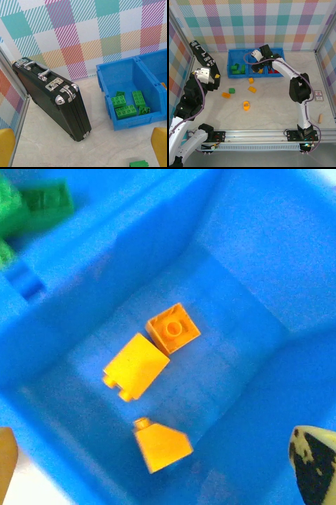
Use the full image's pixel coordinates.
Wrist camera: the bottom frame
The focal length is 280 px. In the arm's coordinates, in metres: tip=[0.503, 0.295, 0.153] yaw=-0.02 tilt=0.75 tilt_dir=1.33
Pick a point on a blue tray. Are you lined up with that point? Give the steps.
Blue tray: pixel (264, 274)
Spot straight below the gripper: (118, 426)
Error right in the picture: about 0.113 m
Error up in the picture: about 0.119 m
Picture right, in the arm's axes = (cos(yaw), sin(yaw)) = (cos(-0.02), sin(-0.02)) = (1.000, -0.020)
Picture up, in the arm's axes = (-sin(yaw), cos(yaw)) = (0.020, 1.000)
Move = error right * picture right + error up * picture up = 0.113 * (1.000, -0.020) + 0.119 * (0.020, 1.000) = (0.115, 0.117) m
Target = tip + move = (0.503, 0.295) + (0.115, 0.117) = (0.618, 0.412) m
Length of the move = sqrt(0.115^2 + 0.117^2) = 0.164 m
Lined up (within 0.02 m)? 0.164 >= 0.02, so no
